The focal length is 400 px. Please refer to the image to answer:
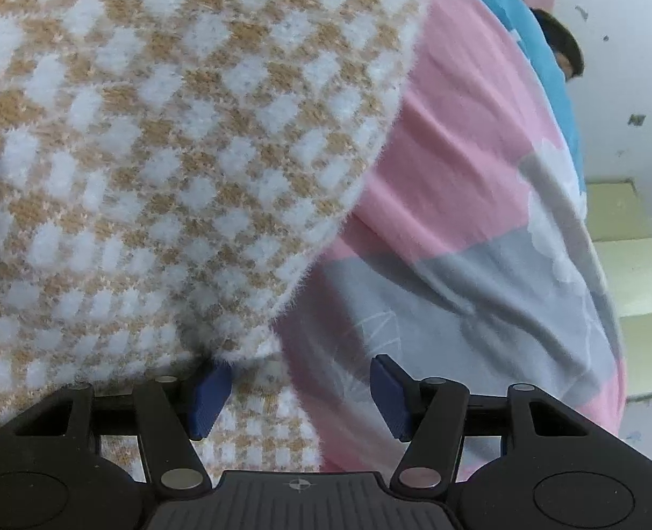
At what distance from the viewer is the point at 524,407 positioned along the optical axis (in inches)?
3.23

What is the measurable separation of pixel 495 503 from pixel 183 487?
0.172 feet

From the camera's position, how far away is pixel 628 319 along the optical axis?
4.309ft

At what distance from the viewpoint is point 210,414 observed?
10.2 cm

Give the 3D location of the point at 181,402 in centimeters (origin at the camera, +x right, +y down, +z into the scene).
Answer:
(-3.6, 3.4, 9.2)

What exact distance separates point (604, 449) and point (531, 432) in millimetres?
17

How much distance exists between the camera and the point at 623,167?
1.529m

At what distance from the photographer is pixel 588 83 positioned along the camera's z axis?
3.872ft

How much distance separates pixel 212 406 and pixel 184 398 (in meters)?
0.015

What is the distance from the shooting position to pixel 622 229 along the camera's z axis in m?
1.407

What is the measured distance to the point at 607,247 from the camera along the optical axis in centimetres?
140.4

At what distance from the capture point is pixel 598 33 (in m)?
0.967

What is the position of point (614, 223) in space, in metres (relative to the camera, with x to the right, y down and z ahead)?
(1.282, -0.181, 1.434)

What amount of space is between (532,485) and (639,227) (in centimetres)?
192.1

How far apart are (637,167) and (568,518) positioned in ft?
7.128

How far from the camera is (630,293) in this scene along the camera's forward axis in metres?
1.329

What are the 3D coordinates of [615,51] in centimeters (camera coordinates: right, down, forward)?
(106.4, -76.7, 100.8)
